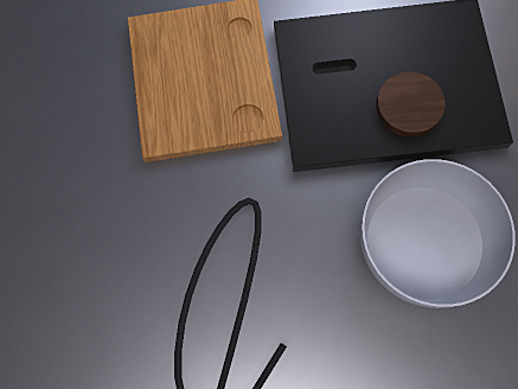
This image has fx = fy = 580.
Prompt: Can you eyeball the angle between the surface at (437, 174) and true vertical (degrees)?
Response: 12 deg

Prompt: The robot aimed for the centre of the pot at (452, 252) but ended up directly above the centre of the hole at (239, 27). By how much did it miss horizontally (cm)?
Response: 22.4 cm

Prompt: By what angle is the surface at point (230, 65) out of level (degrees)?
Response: 0 deg

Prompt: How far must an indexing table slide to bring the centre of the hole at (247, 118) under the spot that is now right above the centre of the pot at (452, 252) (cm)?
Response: 16.2 cm

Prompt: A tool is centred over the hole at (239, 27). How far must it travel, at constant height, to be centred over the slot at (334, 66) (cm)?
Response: 8.4 cm

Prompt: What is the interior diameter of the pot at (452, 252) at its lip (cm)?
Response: 9.8 cm

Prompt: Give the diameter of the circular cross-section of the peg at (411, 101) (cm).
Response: 5.0 cm

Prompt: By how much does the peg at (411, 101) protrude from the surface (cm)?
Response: 0.9 cm

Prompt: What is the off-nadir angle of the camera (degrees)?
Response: 16 deg

